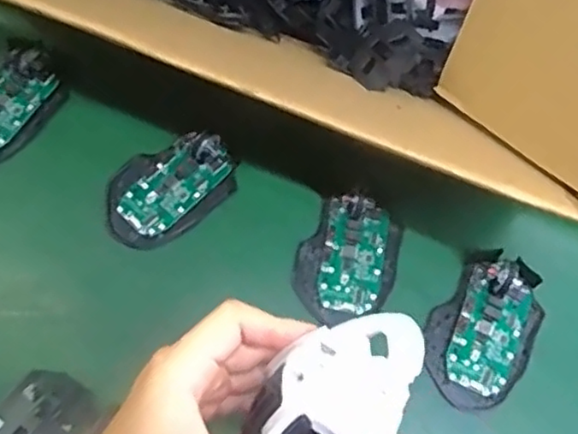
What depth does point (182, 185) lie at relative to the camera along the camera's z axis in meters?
0.498

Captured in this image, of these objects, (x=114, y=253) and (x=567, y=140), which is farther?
(x=114, y=253)

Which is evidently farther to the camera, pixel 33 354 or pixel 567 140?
pixel 33 354

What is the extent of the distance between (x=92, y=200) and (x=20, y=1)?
0.159 m

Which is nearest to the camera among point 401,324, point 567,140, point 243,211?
point 401,324

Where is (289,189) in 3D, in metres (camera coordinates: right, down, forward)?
(0.000, -0.022, 0.511)

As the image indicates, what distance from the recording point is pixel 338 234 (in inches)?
19.10

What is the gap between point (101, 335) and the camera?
1.547ft

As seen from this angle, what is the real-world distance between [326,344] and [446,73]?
26.7 centimetres

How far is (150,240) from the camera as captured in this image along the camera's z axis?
48.8 centimetres

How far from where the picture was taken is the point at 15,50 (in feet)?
1.698

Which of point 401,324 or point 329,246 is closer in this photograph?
point 401,324

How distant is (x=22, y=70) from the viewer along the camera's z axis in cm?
51.8

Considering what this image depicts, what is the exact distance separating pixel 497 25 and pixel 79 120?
1.095ft

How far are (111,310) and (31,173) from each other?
0.129m

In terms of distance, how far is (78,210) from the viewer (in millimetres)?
493

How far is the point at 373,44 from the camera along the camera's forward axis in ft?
1.530

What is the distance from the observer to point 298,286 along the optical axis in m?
0.483

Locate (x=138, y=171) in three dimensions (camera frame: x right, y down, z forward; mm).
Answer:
(-118, -36, 502)

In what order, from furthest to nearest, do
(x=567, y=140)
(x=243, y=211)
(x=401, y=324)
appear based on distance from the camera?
1. (x=243, y=211)
2. (x=567, y=140)
3. (x=401, y=324)

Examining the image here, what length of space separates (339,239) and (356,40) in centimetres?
15.3

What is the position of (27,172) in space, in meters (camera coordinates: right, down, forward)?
(-0.206, -0.036, 0.504)

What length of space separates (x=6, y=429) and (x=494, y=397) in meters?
0.325
